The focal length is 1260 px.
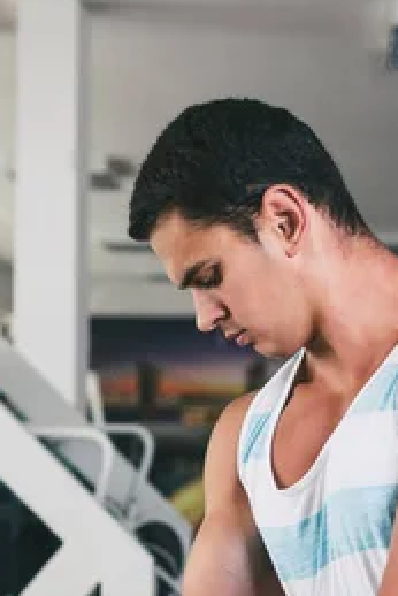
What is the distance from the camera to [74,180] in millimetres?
3553

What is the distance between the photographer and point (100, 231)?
816 centimetres

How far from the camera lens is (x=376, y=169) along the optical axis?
20.6 feet

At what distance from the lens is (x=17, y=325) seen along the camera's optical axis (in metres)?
3.55

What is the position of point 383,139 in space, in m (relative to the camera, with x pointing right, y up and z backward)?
(0.81, 0.69, -5.61)

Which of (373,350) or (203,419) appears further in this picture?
(203,419)

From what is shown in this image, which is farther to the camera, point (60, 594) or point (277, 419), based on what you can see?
point (60, 594)

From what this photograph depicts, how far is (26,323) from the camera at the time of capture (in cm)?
354

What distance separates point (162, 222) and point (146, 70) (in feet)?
11.5

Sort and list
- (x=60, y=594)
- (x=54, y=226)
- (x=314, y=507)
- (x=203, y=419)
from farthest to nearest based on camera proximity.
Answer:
(x=203, y=419) > (x=54, y=226) > (x=60, y=594) > (x=314, y=507)

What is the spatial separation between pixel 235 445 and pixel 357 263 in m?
0.21

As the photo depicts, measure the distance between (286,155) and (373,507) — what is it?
0.94 feet

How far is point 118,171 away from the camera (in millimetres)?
6284

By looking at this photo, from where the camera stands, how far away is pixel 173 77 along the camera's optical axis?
4.55m

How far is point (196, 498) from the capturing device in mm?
5336

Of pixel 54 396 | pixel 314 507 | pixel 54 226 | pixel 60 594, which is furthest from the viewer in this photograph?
pixel 54 226

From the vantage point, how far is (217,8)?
12.3 ft

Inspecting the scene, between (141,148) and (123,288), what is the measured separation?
5.47 m

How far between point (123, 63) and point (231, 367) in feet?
20.3

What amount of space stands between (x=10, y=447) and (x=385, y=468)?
4.37 ft

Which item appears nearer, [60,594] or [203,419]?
[60,594]

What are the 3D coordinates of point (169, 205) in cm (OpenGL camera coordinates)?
(-2, 7, -103)

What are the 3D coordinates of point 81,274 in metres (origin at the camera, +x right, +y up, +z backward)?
(-0.33, 0.06, -3.60)
